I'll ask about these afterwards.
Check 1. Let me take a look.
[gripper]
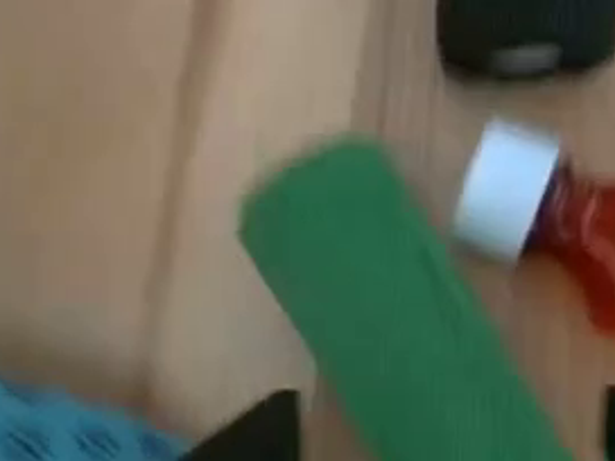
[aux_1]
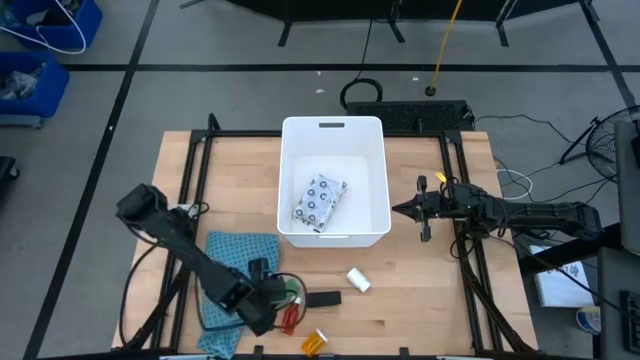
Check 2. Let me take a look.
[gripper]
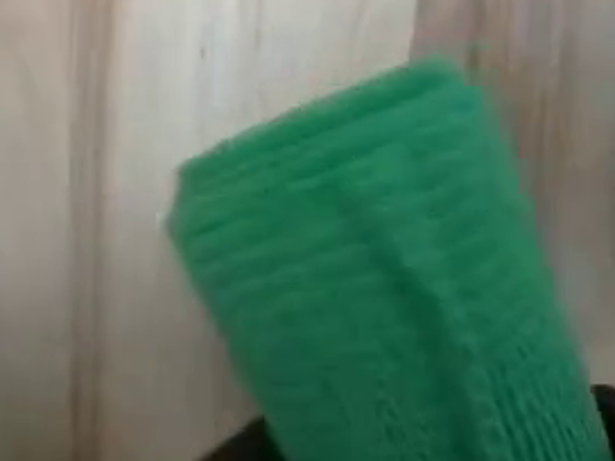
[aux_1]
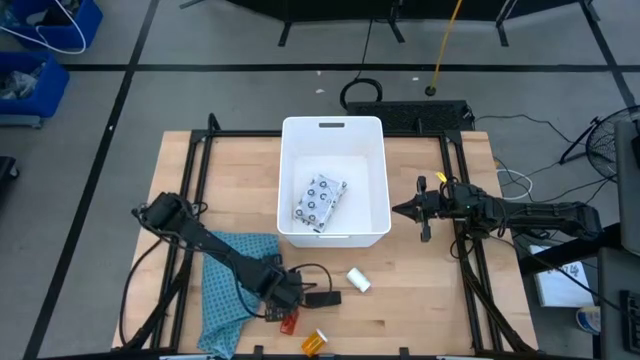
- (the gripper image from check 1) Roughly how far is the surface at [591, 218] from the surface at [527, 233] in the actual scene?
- 1.5 cm
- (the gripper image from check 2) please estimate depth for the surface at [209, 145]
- 11.6 cm
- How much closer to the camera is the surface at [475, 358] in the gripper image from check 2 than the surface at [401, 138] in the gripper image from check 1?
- 12.7 cm
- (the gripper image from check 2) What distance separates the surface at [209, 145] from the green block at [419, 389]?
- 5.8 cm
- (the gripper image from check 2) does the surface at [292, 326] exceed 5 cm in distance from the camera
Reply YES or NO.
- YES
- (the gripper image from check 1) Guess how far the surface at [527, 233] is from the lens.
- 17.1 cm
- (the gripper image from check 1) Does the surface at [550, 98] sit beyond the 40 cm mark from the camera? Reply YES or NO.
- NO
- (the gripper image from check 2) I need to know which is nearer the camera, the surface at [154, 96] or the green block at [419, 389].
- The green block at [419, 389]
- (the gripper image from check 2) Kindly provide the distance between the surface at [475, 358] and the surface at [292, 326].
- 1.9 cm
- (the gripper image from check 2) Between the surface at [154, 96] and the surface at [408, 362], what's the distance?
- 6.4 cm
